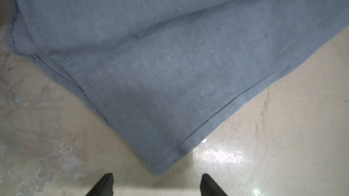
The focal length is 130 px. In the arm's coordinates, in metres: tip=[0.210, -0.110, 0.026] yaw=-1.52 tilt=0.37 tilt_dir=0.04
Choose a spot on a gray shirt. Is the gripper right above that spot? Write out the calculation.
Gray shirt: pixel (158, 85)
Where the gripper would land: (154, 172)
Error right in the image ~ 0.003 m
Error up in the image ~ 0.066 m
Image right, in the arm's axes = (cos(yaw), sin(yaw)) = (cos(-1.52), sin(-1.52)) = (0.051, -0.999)
Image up, in the arm's axes = (-sin(yaw), cos(yaw)) = (0.999, 0.051)
Move = error right * image right + error up * image up = 0.003 * (0.051, -0.999) + 0.066 * (0.999, 0.051) = (0.066, 0.000) m
Target = tip + move = (0.210, -0.110) + (0.066, 0.000) = (0.276, -0.110) m
Length of the move = sqrt(0.066**2 + 0.000**2) = 0.066 m
Lined up (within 0.02 m)? 0.066 >= 0.02, so no
